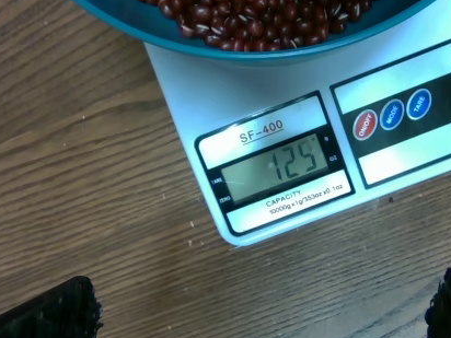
[request] Hey, how wide's the display @ (x=296, y=160)? Reply in plain English.
[reply] Approximately 1.8 centimetres.
